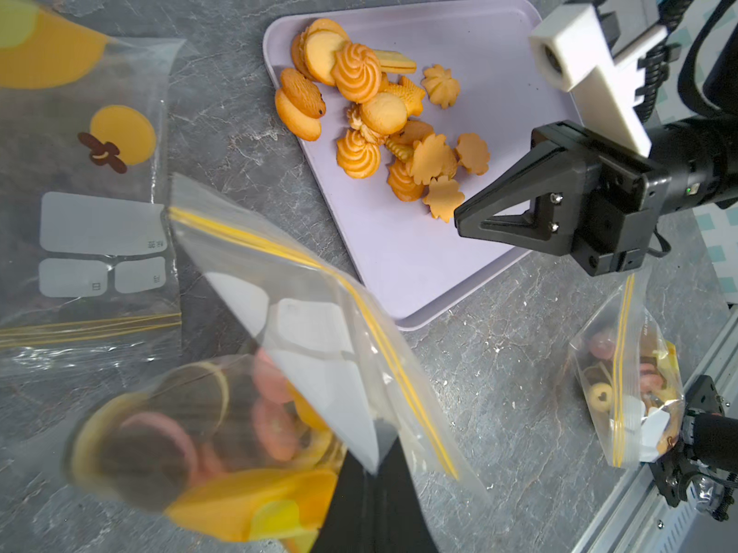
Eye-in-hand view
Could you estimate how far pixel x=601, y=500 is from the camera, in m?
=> 0.353 m.
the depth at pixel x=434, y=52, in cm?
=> 32.7 cm.
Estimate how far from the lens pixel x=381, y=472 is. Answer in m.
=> 0.074 m.
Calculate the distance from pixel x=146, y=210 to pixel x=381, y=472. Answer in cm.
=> 17.9 cm.
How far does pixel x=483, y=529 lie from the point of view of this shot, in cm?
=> 28.5 cm.
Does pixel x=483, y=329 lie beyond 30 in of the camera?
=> No.
